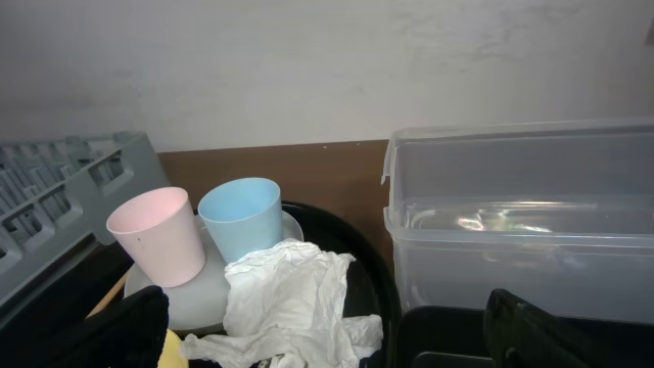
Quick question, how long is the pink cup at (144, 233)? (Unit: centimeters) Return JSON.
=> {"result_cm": 10}
